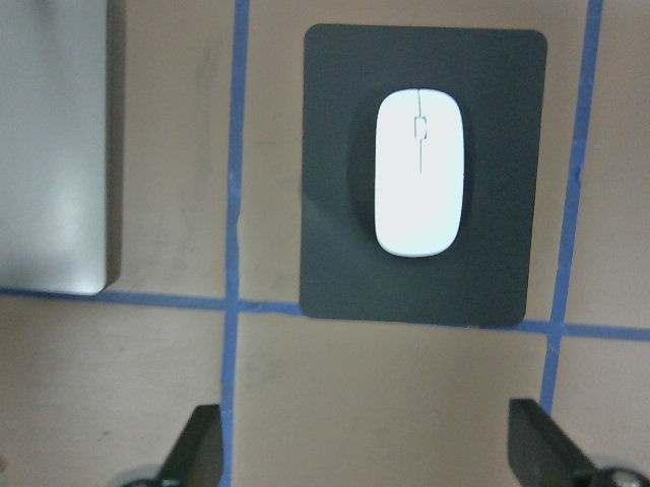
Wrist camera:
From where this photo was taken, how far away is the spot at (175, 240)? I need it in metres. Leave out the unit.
0.343
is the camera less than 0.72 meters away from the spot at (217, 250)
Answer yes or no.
yes
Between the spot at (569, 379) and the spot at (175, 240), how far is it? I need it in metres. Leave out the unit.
0.309
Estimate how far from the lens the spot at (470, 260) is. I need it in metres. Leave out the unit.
0.341
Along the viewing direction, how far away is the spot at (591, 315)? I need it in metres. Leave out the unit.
0.346
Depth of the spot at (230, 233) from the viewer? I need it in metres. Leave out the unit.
0.342
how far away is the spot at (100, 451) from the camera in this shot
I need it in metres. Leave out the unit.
0.367
